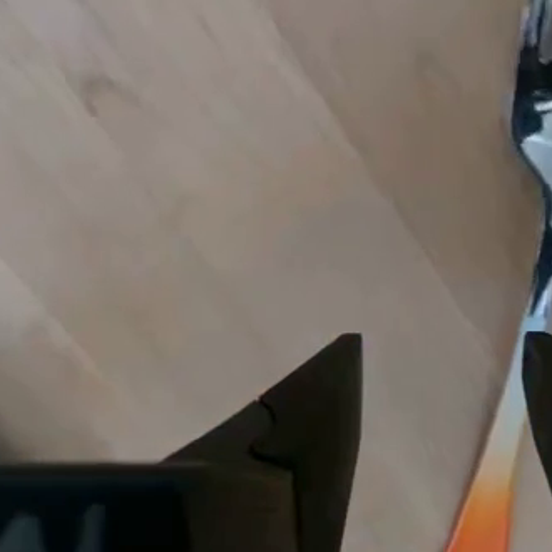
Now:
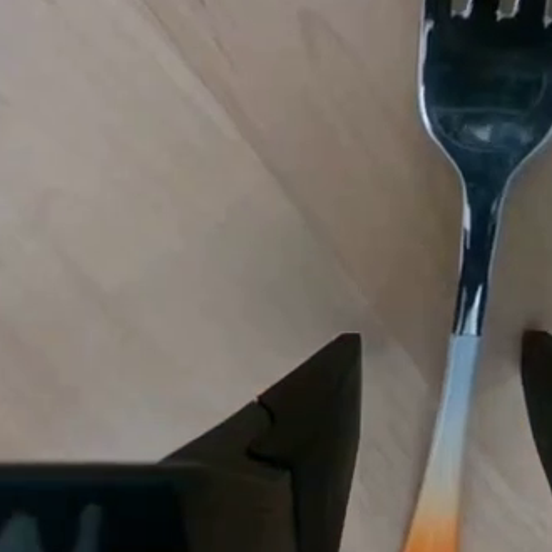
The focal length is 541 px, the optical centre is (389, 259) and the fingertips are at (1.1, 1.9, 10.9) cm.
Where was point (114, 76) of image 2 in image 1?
[254, 99]
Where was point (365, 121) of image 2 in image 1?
[461, 143]
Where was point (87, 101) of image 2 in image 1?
[228, 118]
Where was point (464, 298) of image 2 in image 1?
[535, 288]
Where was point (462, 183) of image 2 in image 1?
[540, 191]
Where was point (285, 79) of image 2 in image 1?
[398, 109]
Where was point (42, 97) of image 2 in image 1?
[190, 114]
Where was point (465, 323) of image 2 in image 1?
[535, 309]
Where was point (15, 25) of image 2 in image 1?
[177, 55]
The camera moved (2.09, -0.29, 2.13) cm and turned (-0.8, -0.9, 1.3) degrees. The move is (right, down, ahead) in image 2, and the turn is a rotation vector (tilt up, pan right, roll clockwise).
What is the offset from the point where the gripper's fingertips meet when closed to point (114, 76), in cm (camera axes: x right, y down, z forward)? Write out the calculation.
Match in image 1: (254, 99)
Lens distortion: small
Corrected for the turn = (254, 99) rotated by (0.8, 0.9, -1.3) degrees = (259, 94)
Parallax in x = 259 - 114 = 145 px
Pixels from centre = 259 - 389 = -130 px
Depth = (focal length * move right - pixels from centre * move ahead) / parallax = (541 * 2.09 - (-130) * 2.13) / 145 = (1130.69 - (-276.9)) / 145 = 1407.59 / 145 = 9.7 cm
Right of the camera = (x - centre x) * depth / focal length = (114 - 389) * 9.7 / 541 = -4.9 cm
Down from the camera = (y - centre y) * depth / focal length = (76 - 259) * 9.7 / 541 = -3.3 cm
Offset = (right, down, depth) - fingertips = (-4.9, -3.3, 9.7) - (1.1, 1.9, 10.9) = (-6.0, -5.2, -1.2) cm
If I closed now, would that point be between the fingertips? no
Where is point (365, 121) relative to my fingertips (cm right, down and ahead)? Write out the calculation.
Match in image 1: (461, 143)
Lens distortion: small
Corrected for the turn = (461, 143) rotated by (0.8, 0.9, -1.3) degrees = (467, 133)
Parallax in x = 467 - 365 = 102 px
Pixels from centre = 467 - 389 = 78 px
Depth = (focal length * move right - pixels from centre * move ahead) / parallax = (541 * 2.09 - 78 * 2.13) / 102 = (1130.69 - 166.14) / 102 = 964.55 / 102 = 9.5 cm
Right of the camera = (x - centre x) * depth / focal length = (365 - 389) * 9.5 / 541 = -0.4 cm
Down from the camera = (y - centre y) * depth / focal length = (121 - 259) * 9.5 / 541 = -2.4 cm
Offset = (right, down, depth) - fingertips = (-0.4, -2.4, 9.5) - (1.1, 1.9, 10.9) = (-1.5, -4.3, -1.4) cm
If I closed now, would that point be between the fingertips? no
